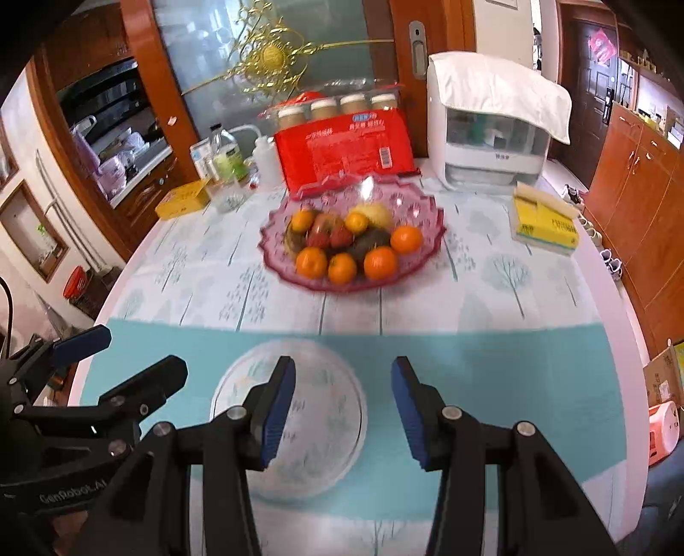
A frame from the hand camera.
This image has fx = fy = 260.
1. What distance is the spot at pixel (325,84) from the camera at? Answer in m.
0.499 meters
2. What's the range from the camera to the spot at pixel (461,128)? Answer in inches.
14.7 inches
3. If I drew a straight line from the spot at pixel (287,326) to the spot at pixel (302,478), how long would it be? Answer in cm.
20.4 centimeters
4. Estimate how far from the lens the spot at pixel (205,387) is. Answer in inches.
12.5 inches
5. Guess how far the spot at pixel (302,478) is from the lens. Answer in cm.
23.6 centimeters
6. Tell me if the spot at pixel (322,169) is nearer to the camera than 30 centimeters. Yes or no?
no
